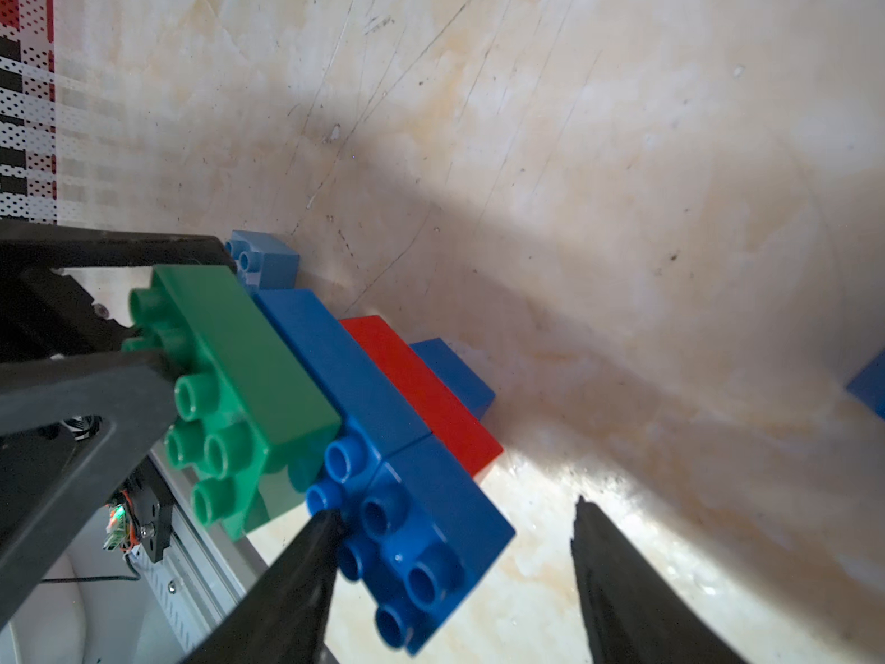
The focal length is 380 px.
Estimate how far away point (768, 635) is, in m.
0.099
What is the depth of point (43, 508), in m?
0.088
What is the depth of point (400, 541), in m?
0.087
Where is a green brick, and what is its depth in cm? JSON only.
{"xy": [256, 427], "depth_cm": 8.5}
